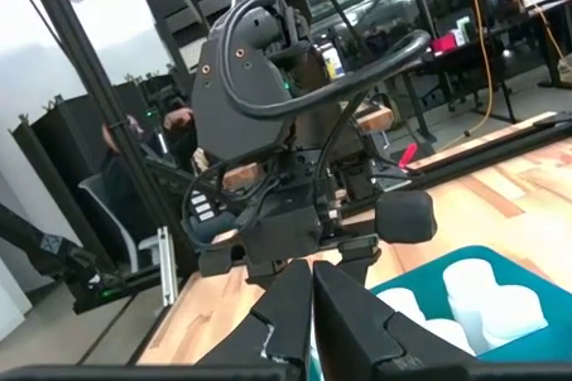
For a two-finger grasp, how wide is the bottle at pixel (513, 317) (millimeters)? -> Roughly 37 millimeters.
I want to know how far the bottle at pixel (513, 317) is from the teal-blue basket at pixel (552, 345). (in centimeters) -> Roughly 2.7 centimeters.
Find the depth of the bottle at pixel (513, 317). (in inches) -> Roughly 10.1 inches.
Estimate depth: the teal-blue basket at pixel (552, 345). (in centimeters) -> Roughly 25.0 centimeters.
